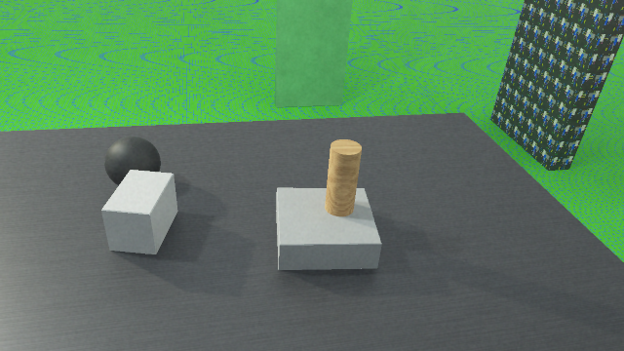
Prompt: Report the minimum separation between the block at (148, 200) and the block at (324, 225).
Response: 8 cm.

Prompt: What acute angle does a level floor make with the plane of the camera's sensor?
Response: 57 degrees.

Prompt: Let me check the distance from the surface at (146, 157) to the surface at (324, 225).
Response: 15 cm.

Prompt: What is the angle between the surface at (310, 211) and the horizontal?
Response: 0 degrees.

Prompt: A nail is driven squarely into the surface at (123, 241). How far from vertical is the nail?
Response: 90 degrees.

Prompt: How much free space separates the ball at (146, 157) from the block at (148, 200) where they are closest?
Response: 1 cm.

